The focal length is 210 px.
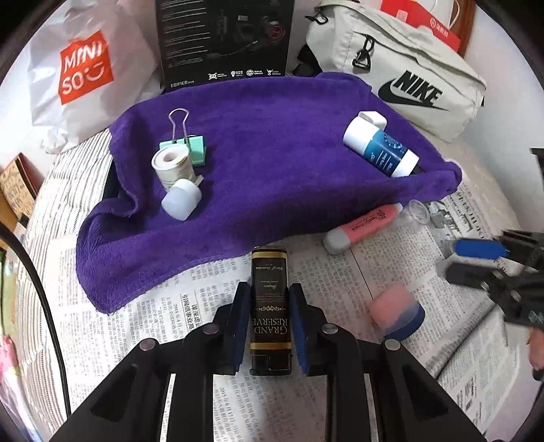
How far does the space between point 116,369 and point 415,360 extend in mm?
110

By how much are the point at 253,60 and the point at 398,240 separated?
339 millimetres

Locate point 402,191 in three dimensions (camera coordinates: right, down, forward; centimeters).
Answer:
(10.9, -3.7, 14.3)

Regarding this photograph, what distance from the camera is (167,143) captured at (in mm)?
155

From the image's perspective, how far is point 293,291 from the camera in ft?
0.362

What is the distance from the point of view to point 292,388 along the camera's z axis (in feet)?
0.318

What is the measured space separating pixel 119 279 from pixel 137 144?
0.133 m

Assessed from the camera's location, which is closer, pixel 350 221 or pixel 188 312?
pixel 188 312

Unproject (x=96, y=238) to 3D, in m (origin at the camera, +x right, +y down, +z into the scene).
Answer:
(-0.105, 0.001, 0.095)

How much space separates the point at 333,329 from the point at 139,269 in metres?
0.112

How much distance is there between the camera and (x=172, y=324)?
0.371 feet

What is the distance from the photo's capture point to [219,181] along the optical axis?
0.532ft

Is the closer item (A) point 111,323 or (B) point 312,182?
(A) point 111,323

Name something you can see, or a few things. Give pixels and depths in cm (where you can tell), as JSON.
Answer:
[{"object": "newspaper", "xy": [436, 323], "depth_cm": 11.5}, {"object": "mint binder clip", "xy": [189, 144]}, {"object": "pink highlighter", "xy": [360, 227], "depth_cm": 14.0}, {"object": "clear lid", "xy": [419, 214]}, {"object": "pink-and-blue eraser", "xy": [398, 314], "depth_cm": 10.4}, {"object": "blue-and-white bottle", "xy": [380, 149], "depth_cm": 16.2}]

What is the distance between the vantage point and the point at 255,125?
20.4cm

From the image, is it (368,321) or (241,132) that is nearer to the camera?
(368,321)

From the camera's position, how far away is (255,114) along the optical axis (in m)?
0.219

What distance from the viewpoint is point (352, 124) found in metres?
0.172
